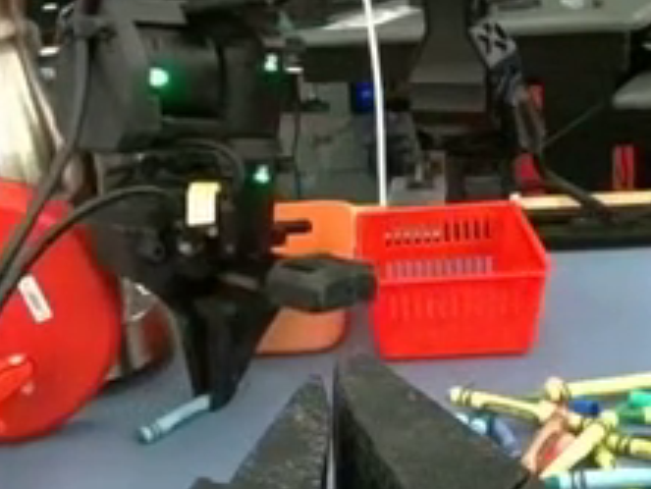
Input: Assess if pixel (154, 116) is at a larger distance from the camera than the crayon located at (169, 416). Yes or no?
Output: no
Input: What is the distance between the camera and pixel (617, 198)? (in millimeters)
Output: 825 millimeters or so.
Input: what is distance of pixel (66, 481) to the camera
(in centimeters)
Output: Maybe 47.7 centimeters.
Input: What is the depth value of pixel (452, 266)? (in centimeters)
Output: 68.5 centimeters.
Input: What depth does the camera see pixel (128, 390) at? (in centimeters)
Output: The camera is 57.3 centimeters from pixel (128, 390).
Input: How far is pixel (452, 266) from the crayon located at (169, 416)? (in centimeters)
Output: I get 24.8 centimeters.
